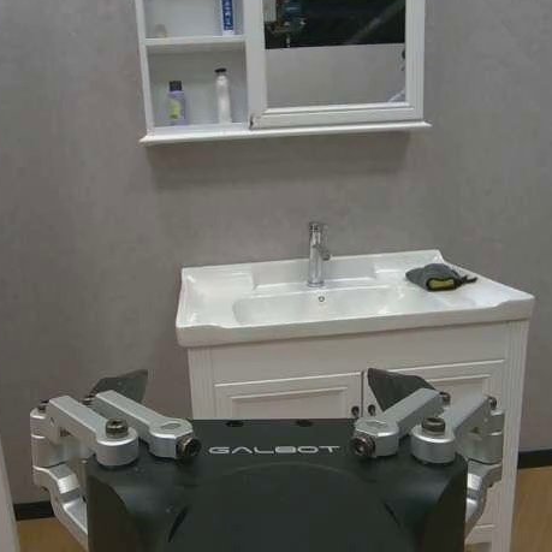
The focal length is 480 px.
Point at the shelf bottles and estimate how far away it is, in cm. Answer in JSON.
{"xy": [174, 102], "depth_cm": 127.6}
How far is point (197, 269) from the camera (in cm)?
143.1
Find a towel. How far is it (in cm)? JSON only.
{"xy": [435, 274], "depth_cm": 129.0}
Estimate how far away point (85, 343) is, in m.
1.470
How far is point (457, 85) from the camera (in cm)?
139.1
